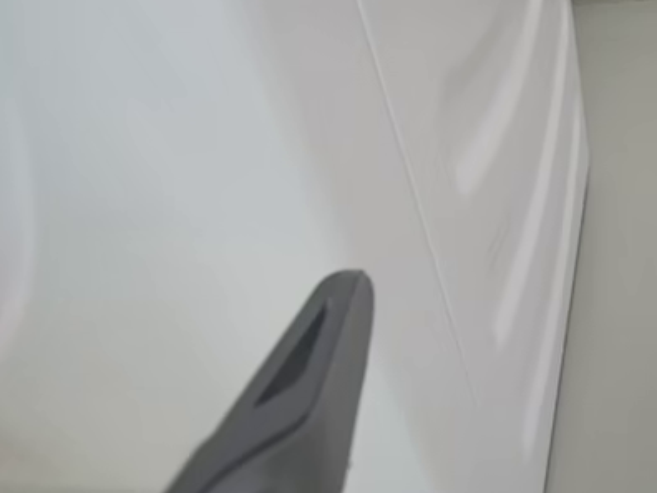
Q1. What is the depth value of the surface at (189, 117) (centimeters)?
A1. 20.5 cm

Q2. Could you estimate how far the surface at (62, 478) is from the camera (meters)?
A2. 0.383 m

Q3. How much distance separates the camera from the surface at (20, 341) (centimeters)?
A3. 30.7 cm

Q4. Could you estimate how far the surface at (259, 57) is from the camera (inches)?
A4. 7.4 in

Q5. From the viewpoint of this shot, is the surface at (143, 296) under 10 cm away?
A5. no

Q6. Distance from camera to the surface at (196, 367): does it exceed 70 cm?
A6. no

